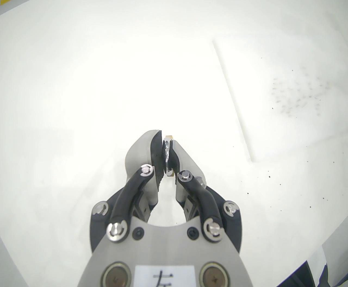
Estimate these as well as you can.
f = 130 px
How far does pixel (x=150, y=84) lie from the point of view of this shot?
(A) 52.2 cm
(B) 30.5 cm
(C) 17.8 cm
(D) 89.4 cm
(C) 17.8 cm
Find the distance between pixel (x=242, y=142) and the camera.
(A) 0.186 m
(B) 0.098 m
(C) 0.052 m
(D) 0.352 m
(A) 0.186 m
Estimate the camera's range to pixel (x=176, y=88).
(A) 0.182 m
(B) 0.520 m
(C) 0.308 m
(A) 0.182 m
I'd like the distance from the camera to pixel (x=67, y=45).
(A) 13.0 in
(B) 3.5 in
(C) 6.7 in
(C) 6.7 in
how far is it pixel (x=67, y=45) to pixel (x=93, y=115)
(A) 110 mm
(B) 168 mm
(A) 110 mm
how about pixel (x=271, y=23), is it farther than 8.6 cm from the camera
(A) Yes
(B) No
(A) Yes
